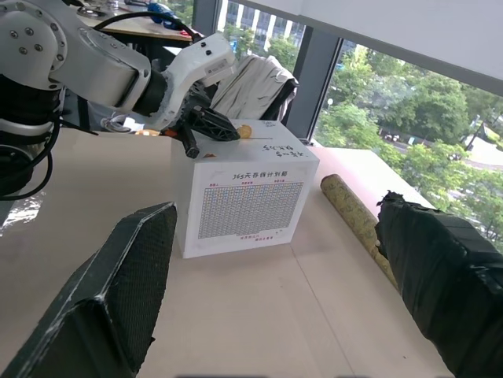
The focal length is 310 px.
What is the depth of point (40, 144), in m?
0.312
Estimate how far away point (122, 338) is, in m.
0.064
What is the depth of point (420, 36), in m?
0.515
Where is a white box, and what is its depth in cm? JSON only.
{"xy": [240, 198], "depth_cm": 36.5}
